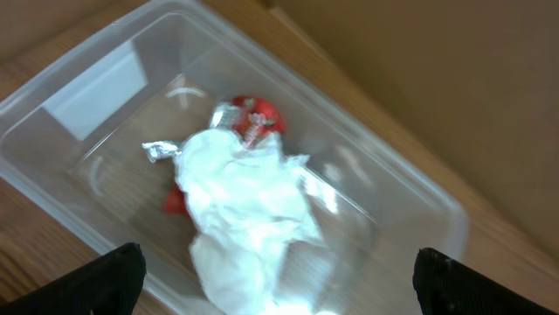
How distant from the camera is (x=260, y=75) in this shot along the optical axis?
0.839ft

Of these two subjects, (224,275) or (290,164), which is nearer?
(224,275)

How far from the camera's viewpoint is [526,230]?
1.211 feet

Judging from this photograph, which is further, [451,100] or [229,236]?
[451,100]

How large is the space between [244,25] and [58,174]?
0.272 m

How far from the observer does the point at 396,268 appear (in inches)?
12.17

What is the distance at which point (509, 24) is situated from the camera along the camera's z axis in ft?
0.775

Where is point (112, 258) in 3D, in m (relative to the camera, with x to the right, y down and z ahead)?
(-0.047, 0.028, 0.079)

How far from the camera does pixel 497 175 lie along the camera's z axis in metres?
0.339

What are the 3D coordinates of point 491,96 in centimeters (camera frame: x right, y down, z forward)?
(21.4, -6.2, 28.4)

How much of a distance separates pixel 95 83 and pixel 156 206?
0.392ft

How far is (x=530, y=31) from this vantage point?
0.755ft

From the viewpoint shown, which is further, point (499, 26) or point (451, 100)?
point (451, 100)

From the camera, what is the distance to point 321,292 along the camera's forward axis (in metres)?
0.286

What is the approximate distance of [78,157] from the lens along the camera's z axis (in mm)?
262

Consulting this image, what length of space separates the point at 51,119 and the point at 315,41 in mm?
310

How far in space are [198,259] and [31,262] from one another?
13.9cm

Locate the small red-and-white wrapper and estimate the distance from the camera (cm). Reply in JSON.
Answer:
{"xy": [253, 118], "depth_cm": 27.2}
